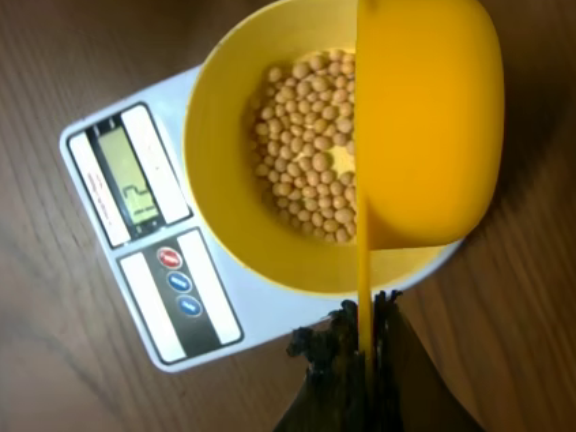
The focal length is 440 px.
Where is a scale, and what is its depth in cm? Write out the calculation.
Location: (210, 310)
Edge pixels: (140, 91), (253, 345)
Apparent span = sqrt((253 - 140)^2 + (345 - 91)^2) = 278 px
Real span: about 15.1 cm
Depth = focal length * real span / apparent span = 440 * 15.1 / 278 = 23.9 cm
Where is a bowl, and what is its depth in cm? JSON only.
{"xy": [302, 25], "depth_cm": 18.4}
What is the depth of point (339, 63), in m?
0.204
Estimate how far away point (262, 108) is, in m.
0.206
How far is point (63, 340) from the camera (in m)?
0.269
